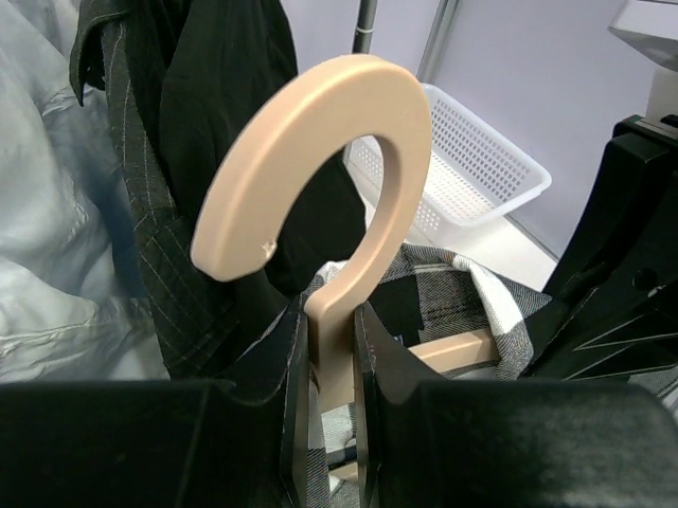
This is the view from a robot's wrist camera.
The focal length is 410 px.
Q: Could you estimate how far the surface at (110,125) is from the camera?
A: ~0.253 m
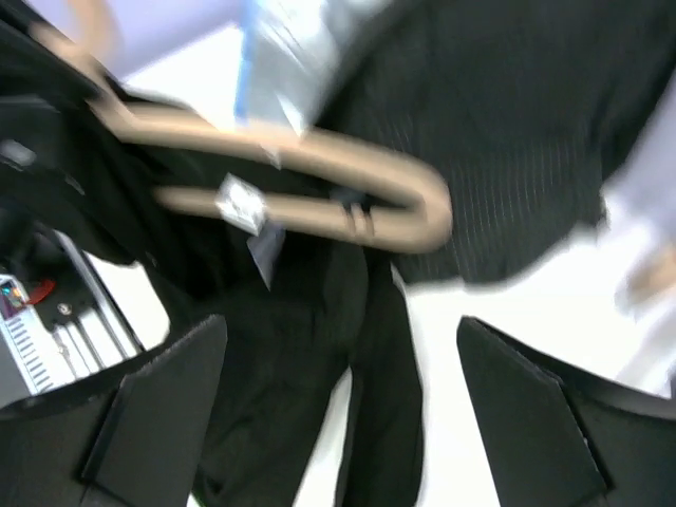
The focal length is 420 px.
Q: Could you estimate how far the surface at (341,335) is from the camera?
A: ~0.483 m
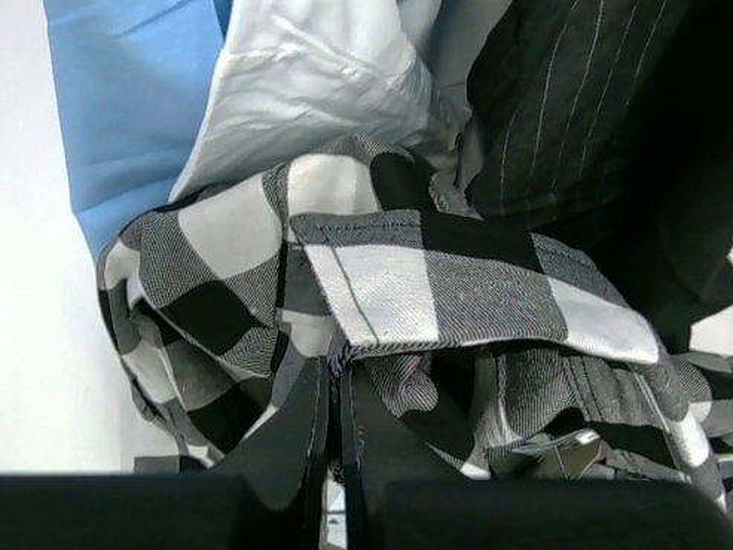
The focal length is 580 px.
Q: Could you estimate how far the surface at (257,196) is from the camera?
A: ~0.187 m
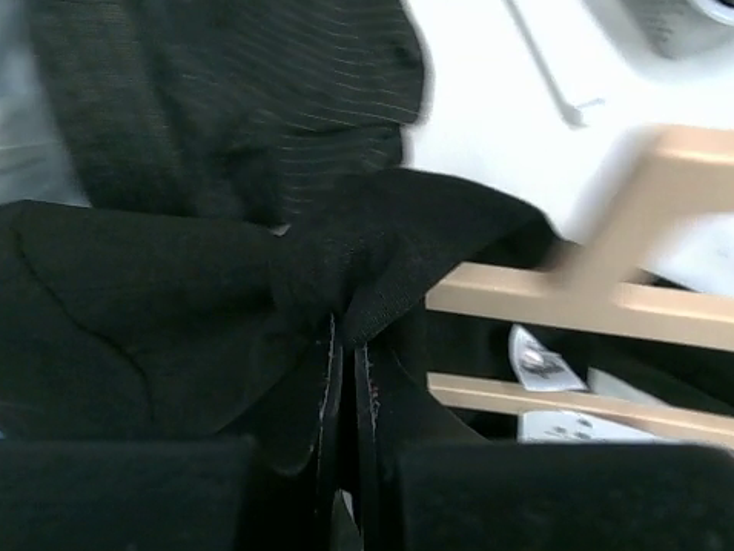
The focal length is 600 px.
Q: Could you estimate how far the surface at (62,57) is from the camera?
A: ~0.193 m
